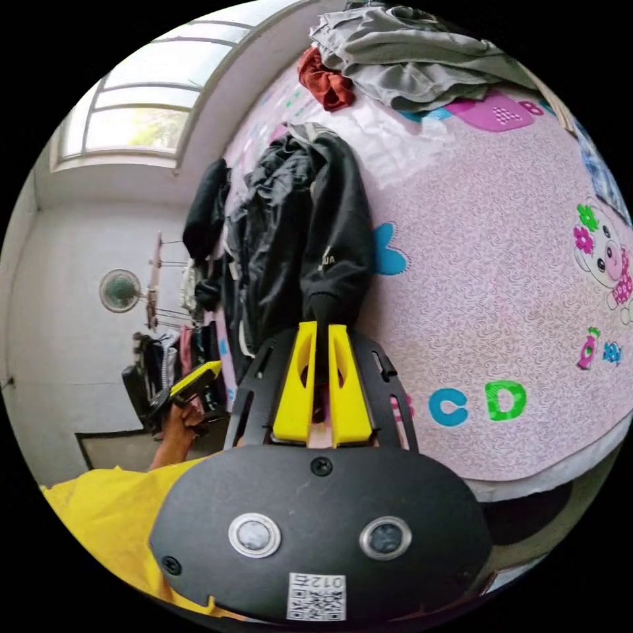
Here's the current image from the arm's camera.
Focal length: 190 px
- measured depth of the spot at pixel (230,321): 21.2 inches
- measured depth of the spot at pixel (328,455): 1.8 inches
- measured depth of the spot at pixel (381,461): 1.7 inches
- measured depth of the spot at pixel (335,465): 1.7 inches
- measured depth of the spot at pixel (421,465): 1.6 inches
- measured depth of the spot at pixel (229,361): 25.5 inches
